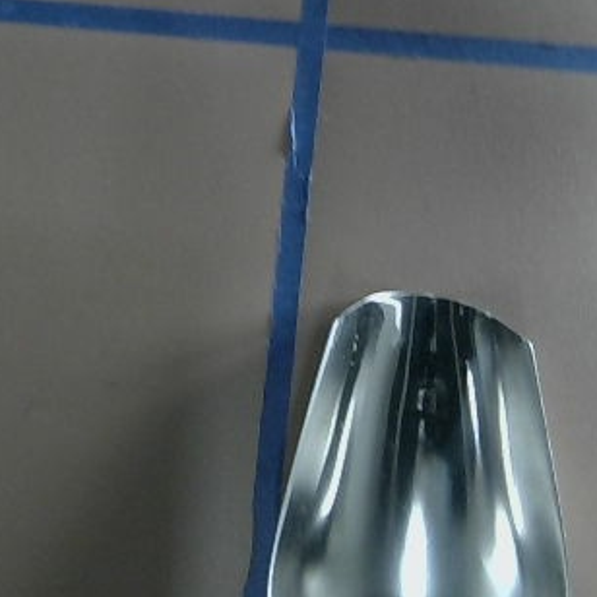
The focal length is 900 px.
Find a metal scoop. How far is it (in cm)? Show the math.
Pixel: (417, 580)
Endpoints: (287, 492), (555, 492)
Size in pixels = 555 - 287 = 268 px
True size ≈ 9.3 cm
Depth = focal length × true size / size in pixels = 900 × 9.3 / 268 = 31.2 cm
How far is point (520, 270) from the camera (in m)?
0.34
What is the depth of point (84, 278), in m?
0.34
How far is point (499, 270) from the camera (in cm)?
33.8
